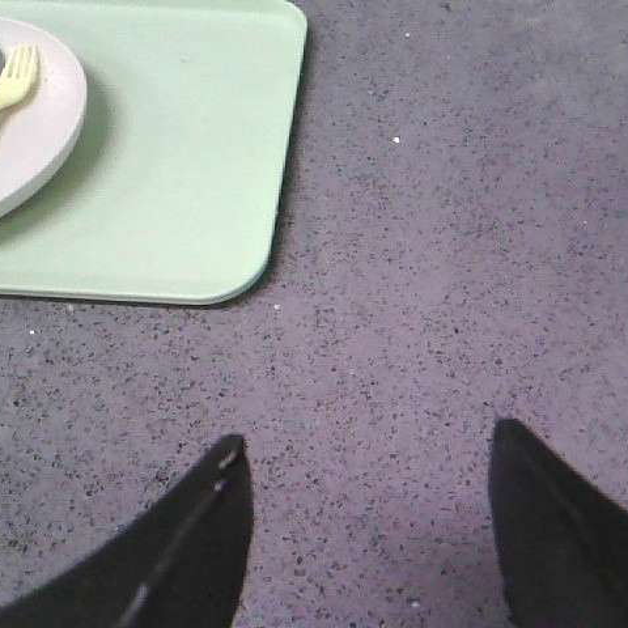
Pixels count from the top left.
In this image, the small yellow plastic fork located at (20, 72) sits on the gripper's left.
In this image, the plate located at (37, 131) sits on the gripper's left.
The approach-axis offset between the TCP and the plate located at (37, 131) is 31.9cm.
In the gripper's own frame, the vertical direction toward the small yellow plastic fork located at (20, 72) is up.
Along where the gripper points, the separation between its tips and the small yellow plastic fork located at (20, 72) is 35.8cm.
